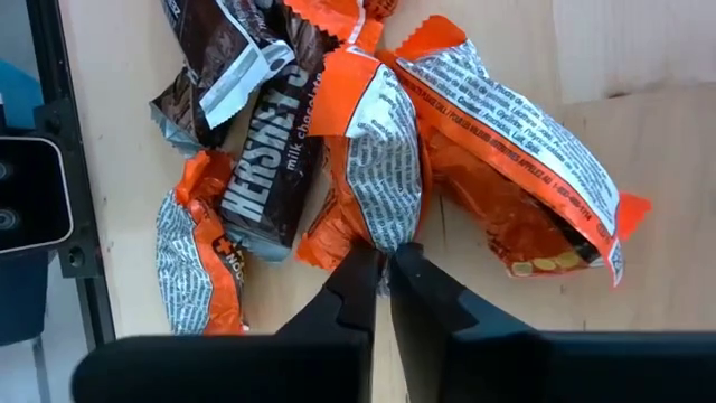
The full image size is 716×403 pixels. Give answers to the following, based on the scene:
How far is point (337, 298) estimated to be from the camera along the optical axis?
7.0 centimetres

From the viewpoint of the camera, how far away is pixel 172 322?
127 mm

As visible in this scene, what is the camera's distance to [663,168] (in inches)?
3.58

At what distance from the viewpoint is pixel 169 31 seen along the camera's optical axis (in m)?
0.14

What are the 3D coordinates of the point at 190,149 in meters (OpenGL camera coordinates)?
(-0.057, 0.017, -0.126)

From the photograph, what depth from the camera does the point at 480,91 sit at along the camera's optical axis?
8.8 cm

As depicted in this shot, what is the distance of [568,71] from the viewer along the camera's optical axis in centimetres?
9.6

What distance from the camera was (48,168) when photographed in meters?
0.14

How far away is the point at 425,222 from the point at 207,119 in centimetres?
7.2

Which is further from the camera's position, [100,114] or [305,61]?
[100,114]

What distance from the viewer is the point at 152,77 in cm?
14.2

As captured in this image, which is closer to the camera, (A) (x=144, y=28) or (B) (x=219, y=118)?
(B) (x=219, y=118)

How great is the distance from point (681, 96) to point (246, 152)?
11.7cm

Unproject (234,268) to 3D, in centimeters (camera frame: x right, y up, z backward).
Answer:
(-4.1, -2.3, -12.2)

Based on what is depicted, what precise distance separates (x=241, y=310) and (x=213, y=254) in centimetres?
2.4

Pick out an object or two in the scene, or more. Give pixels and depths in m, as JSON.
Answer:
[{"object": "orange-wrapped candy", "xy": [375, 168], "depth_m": 0.092}]

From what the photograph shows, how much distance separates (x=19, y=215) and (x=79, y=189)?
0.081 feet
